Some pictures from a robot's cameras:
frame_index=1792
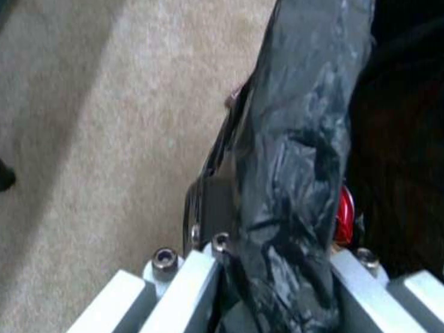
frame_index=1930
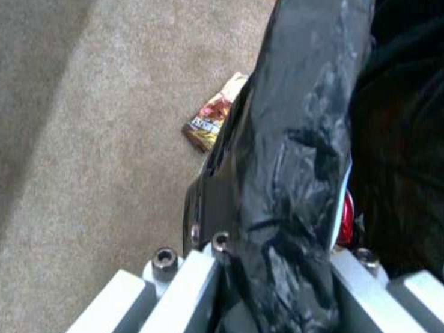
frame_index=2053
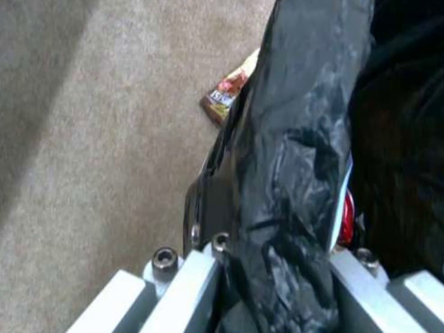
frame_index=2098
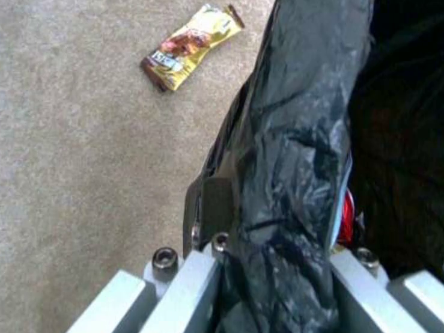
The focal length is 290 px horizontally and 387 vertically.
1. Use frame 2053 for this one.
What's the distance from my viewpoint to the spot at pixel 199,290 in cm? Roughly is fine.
8 cm.
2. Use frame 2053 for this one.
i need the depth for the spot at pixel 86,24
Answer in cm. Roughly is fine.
52 cm.
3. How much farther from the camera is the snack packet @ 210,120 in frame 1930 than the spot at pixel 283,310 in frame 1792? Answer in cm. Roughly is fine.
51 cm.
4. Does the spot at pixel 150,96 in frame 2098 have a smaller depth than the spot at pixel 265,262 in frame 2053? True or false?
False.
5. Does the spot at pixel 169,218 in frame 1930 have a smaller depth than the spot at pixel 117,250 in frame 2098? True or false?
False.
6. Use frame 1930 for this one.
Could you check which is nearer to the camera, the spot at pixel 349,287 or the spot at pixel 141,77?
The spot at pixel 349,287.
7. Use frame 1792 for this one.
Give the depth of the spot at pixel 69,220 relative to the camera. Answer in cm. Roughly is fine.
42 cm.
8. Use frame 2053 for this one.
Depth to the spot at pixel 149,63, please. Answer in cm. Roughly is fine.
55 cm.
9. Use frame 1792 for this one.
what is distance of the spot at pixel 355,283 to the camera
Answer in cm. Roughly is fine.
8 cm.
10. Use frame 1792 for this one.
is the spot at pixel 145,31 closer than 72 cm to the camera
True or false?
True.
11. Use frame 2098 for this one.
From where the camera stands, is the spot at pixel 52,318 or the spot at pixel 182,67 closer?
The spot at pixel 52,318.
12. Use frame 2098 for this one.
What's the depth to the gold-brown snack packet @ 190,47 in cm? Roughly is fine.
54 cm.
